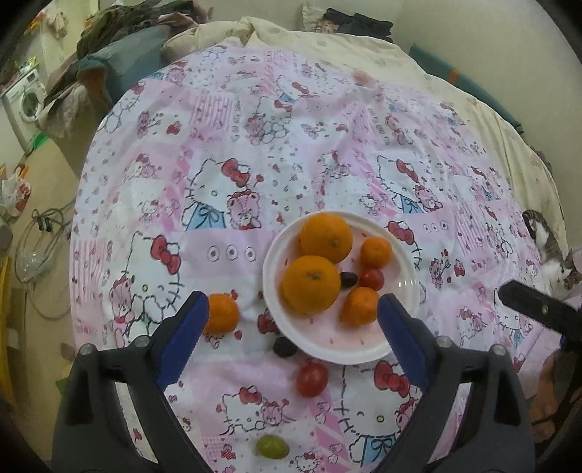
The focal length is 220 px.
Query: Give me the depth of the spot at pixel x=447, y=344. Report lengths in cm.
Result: 6.3
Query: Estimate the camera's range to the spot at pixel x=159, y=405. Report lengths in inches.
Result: 1.6
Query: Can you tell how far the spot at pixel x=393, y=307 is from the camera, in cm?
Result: 9.5
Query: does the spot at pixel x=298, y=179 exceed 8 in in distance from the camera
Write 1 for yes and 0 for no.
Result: 1
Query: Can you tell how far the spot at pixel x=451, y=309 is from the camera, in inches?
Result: 10.4
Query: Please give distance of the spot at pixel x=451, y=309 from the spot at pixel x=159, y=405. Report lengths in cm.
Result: 36.5
